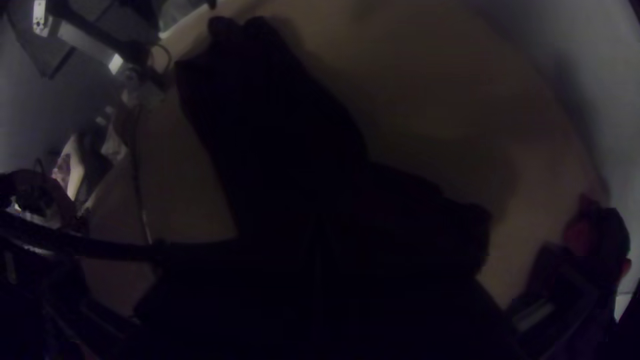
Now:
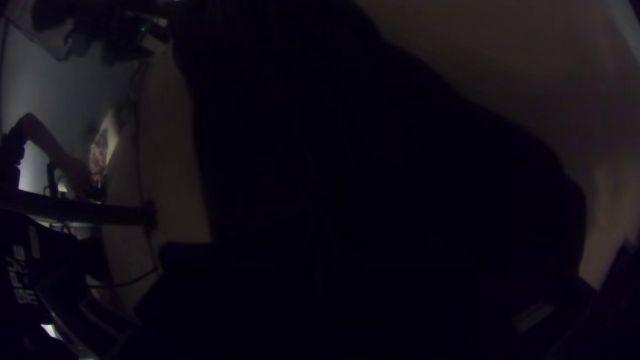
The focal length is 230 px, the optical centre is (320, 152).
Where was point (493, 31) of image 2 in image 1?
[435, 120]
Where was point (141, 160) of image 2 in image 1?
[144, 202]
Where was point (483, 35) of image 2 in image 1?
[429, 124]
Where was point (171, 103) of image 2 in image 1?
[178, 154]
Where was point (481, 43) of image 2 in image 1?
[426, 130]
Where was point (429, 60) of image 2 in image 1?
[392, 144]
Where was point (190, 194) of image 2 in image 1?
[210, 235]
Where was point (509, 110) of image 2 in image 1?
[441, 174]
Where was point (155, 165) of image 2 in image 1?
[165, 209]
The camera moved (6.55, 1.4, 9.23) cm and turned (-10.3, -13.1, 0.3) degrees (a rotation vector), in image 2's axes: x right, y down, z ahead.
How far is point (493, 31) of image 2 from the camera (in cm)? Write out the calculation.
Same point in image 1: (435, 120)
Lens distortion: too large to triangulate
Estimated depth ≈ 13.4 cm
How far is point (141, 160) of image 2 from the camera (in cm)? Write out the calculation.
Same point in image 1: (144, 202)
Lens distortion: too large to triangulate
Estimated depth ≈ 30.0 cm
